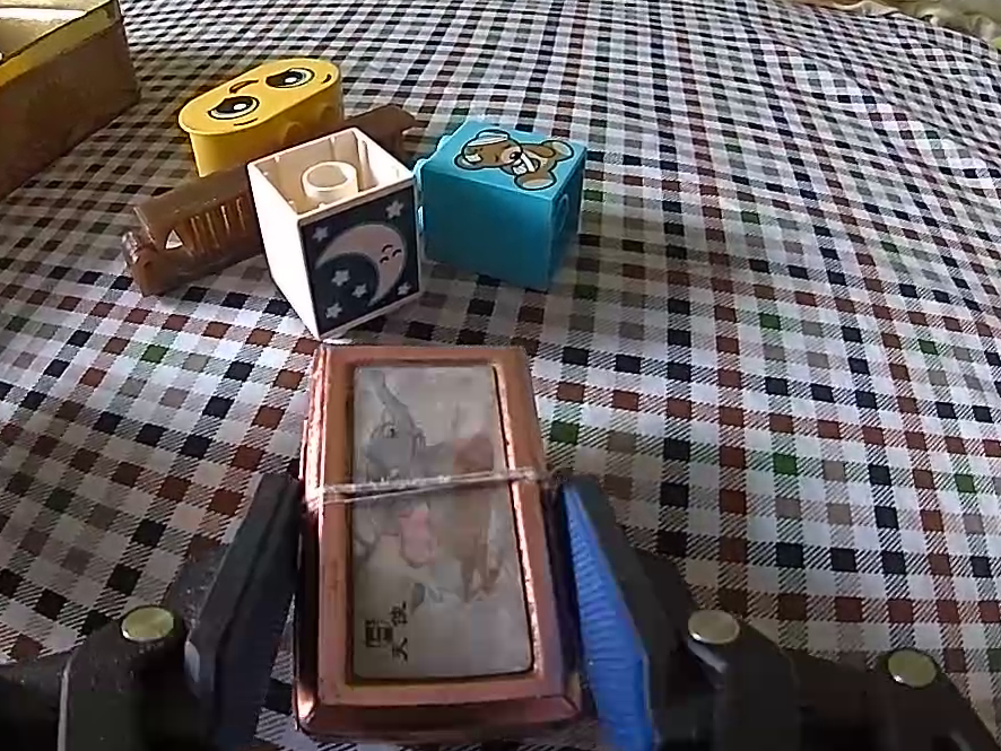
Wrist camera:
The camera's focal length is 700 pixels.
Query: If the gripper were directly over the blue cube at column 502, row 194 but should be over the yellow toy, which way should it shift to correct the error, left or right?
Result: Left.
Query: If a robot sorting these two by position mixed up its rule and ordered them left-to-right instead of right-to-left, which comes first, the blue cube at column 502, row 194 or the yellow toy?
Result: The yellow toy.
